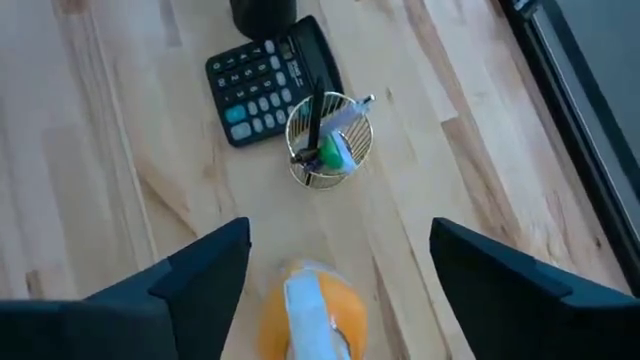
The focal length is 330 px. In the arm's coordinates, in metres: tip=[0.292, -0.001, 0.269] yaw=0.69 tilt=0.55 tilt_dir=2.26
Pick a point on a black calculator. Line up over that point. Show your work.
Black calculator: at (261, 74)
Where the gripper would land: (327, 242)
Gap right in the picture ≈ -0.077 m
Gap up in the picture ≈ 0.194 m
Picture right, in the arm's axes = (cos(yaw), sin(yaw)) = (cos(0.69), sin(0.69)) = (0.771, 0.637)
Picture up, in the arm's axes = (-sin(yaw), cos(yaw)) = (-0.637, 0.771)
Move = gap right · picture right + gap up · picture up = -0.077 · (0.771, 0.637) + 0.194 · (-0.637, 0.771) = (-0.183, 0.101) m
Target = tip + move = (0.292, -0.001) + (-0.183, 0.101) = (0.109, 0.100) m
Distance to move = √((-0.183)² + 0.101²) = 0.209 m
Lined up to begin with (within 0.02 m)? 0.209 ≥ 0.02, so no
